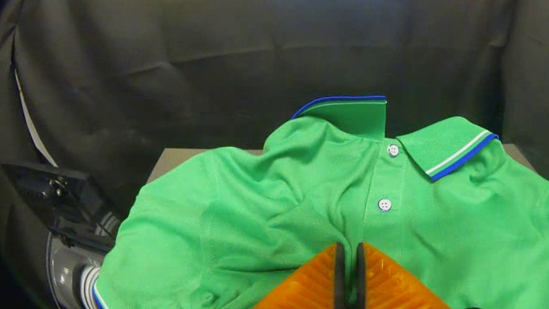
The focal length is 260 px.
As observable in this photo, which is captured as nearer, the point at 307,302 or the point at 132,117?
the point at 307,302

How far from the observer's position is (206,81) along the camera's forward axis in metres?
0.695

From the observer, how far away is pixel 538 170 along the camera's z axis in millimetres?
519

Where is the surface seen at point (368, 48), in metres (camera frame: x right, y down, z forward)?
(0.230, -0.321, 0.610)

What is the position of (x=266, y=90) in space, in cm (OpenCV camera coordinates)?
(-2.8, -19.8, 71.3)

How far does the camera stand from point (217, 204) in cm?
18.3

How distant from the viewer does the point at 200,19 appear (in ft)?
1.927

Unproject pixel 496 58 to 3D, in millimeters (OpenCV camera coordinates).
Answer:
(674, -358, 561)

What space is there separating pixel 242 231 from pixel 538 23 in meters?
0.922

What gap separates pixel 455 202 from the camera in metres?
0.150

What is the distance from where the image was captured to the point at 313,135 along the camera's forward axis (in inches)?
8.45

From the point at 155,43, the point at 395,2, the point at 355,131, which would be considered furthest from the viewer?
the point at 155,43

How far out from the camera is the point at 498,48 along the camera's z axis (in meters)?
0.539

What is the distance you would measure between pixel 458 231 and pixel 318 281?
0.339ft

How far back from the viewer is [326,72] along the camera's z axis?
66.6cm

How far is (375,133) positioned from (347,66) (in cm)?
51.0

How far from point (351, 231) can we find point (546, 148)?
82.2 centimetres

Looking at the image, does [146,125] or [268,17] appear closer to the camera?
[268,17]

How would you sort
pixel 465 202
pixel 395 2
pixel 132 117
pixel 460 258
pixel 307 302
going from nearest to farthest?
pixel 307 302 → pixel 460 258 → pixel 465 202 → pixel 395 2 → pixel 132 117

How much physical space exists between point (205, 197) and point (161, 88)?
624mm

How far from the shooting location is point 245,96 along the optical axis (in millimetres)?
724

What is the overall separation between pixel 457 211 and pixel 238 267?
151mm

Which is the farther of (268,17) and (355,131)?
(268,17)
